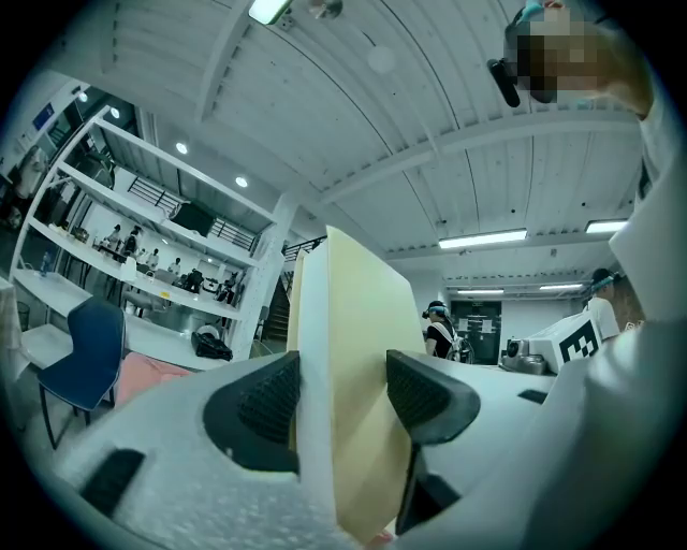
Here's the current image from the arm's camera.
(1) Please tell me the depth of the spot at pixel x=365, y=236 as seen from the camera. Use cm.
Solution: 295 cm
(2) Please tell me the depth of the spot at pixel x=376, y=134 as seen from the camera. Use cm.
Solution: 125 cm
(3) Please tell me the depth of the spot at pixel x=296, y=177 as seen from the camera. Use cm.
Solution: 191 cm
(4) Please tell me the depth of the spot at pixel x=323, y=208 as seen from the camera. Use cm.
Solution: 227 cm
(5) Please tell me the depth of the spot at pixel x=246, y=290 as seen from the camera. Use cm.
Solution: 132 cm
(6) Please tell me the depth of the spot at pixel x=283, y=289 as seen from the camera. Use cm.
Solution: 542 cm
